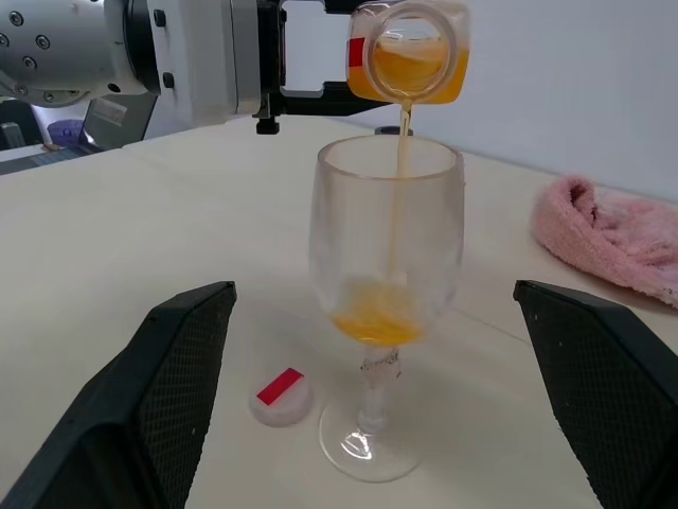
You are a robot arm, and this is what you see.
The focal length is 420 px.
Tell me the distance from the viewpoint to the white cap at column 284, row 396.
Answer:
25.4 cm
How far away from the viewer does pixel column 224, row 222 sit?
Answer:
46.7 cm
Which has more distance from the camera: pixel column 603, row 466 or pixel column 661, row 314?
Answer:
pixel column 661, row 314
does pixel column 393, row 456 exceed 60 cm in distance from the camera
True or false?
Answer:
false
If I drew a straight line from the white cap at column 284, row 396 to pixel column 206, row 294, how long would it be?
Answer:
18.6 cm
